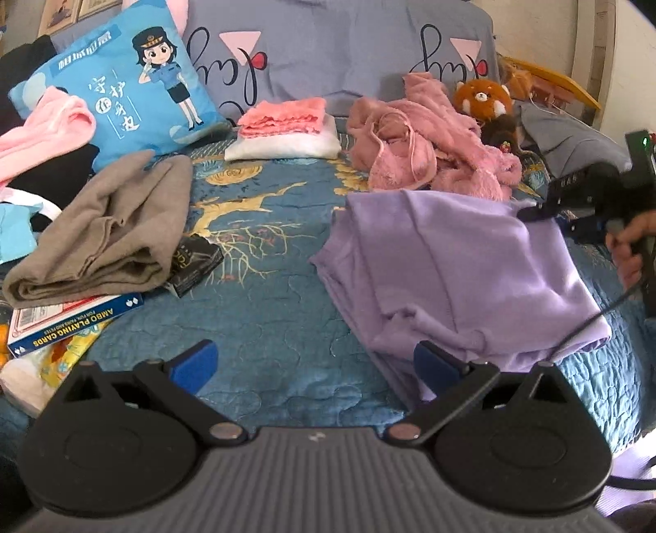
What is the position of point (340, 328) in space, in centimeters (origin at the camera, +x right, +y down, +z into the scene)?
(1.9, 5.0, 25.3)

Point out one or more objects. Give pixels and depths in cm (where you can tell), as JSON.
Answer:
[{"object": "lilac garment", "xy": [459, 262]}, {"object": "grey folded garment", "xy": [106, 238], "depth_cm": 27.6}, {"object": "card box", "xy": [77, 324], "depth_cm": 23.6}, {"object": "blue bedspread", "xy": [261, 311], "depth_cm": 26.6}, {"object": "blue cushion", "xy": [123, 81], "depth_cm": 43.5}, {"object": "dark box", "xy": [196, 262], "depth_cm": 29.0}]

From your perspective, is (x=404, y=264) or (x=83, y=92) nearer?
(x=404, y=264)

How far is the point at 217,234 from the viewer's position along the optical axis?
349 millimetres

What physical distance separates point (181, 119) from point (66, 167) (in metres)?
0.269

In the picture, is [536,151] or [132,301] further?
[536,151]

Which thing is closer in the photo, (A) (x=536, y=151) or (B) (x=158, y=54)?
(B) (x=158, y=54)

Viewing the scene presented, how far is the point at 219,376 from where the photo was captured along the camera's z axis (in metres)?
0.219

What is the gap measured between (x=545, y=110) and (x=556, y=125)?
0.097m

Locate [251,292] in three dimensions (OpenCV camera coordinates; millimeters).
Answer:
(-62, 23, 282)

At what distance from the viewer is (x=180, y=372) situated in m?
0.098

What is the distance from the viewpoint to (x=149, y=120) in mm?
494

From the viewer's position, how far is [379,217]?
281mm

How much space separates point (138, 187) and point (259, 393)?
1.162 ft

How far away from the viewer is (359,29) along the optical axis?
578 millimetres

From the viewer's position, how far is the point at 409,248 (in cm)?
25.9

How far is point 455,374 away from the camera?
9.7 cm

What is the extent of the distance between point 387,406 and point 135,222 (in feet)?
1.136
